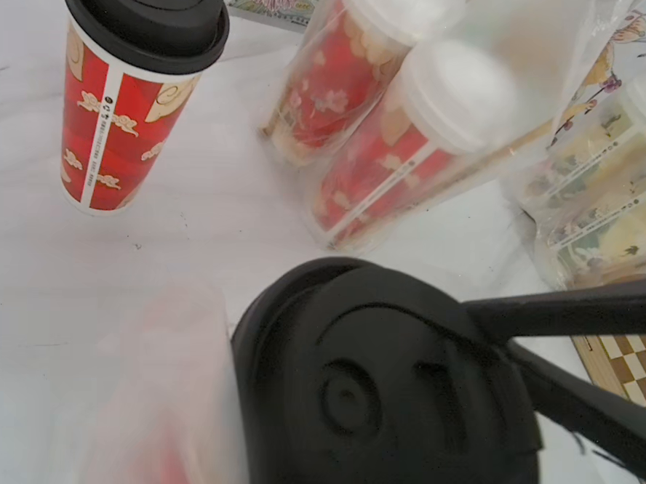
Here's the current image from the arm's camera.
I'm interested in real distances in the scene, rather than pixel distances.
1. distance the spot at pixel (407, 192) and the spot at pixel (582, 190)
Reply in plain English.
About 0.335 m, straight-line.
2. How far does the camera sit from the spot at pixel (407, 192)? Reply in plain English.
About 0.381 m from the camera.
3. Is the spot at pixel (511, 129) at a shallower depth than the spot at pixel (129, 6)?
no
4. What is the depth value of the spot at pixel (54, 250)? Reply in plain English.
0.327 m.
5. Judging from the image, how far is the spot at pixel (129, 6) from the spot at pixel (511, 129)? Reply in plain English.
Roughly 0.248 m.
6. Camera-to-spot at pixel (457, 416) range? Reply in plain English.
0.113 m, roughly.
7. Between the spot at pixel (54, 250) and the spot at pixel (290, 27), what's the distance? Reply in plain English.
That's roughly 0.412 m.
